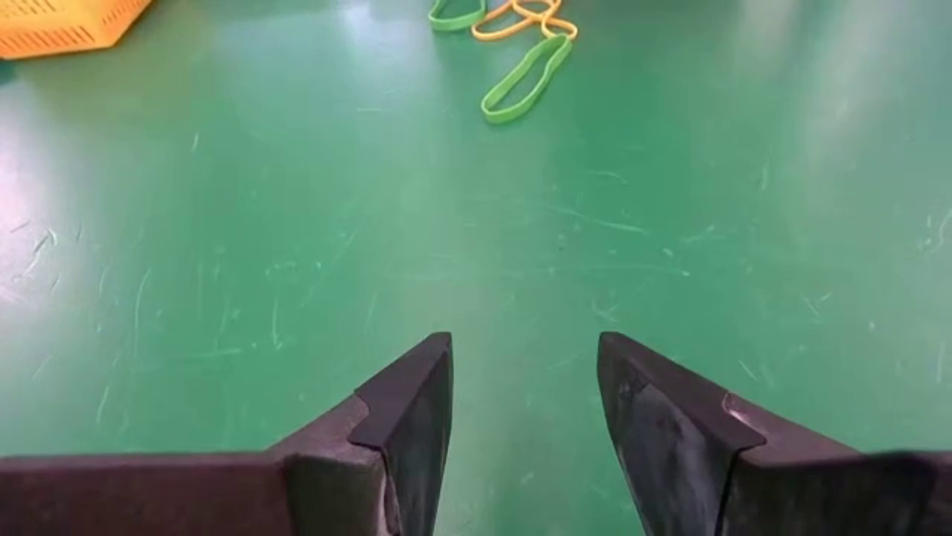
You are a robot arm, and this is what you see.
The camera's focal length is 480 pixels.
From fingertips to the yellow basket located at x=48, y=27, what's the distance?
Approximately 439 millimeters.
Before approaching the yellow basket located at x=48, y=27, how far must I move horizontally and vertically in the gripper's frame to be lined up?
Left 320 millimeters and up 103 millimeters.
